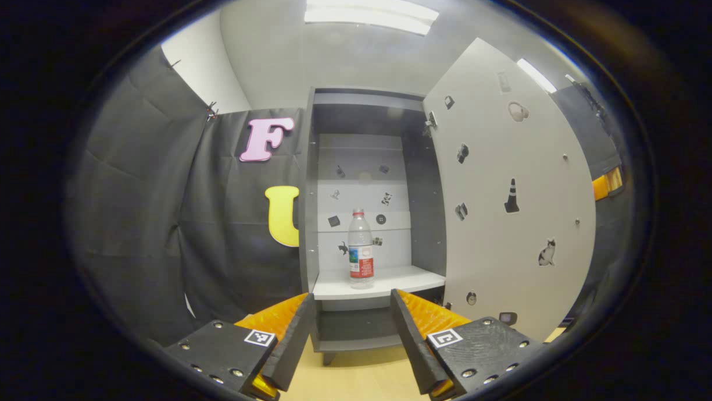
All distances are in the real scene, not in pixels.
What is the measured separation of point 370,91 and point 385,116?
11.9 centimetres

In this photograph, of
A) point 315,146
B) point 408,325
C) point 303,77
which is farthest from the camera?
point 303,77

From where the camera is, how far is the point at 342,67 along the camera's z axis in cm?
163.0

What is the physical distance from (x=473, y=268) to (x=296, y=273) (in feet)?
2.355

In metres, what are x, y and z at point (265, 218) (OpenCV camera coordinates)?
(-0.418, 0.096, 0.790)

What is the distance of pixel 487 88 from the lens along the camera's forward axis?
0.770ft

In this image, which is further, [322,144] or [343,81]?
[343,81]

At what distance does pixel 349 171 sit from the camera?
2.475 ft

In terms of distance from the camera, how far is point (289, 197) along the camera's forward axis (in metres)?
0.826

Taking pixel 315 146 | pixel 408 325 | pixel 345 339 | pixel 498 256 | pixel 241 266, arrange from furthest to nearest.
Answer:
1. pixel 241 266
2. pixel 315 146
3. pixel 345 339
4. pixel 498 256
5. pixel 408 325

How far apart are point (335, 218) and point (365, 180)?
212 millimetres

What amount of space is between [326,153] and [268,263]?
2.039 ft

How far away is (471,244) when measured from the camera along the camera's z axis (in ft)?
1.122

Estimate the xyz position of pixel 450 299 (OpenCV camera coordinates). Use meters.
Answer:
(0.247, 0.293, 0.377)

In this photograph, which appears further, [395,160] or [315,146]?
[395,160]

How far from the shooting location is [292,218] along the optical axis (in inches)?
31.85

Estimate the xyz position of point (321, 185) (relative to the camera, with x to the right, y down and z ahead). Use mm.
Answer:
(-137, -68, 729)

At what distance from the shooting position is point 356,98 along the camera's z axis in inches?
20.37

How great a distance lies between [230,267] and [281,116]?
3.363ft

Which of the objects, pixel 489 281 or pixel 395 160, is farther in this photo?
pixel 395 160

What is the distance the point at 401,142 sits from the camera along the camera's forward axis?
809mm

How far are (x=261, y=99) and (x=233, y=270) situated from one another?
8.499ft

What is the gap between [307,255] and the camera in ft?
1.307
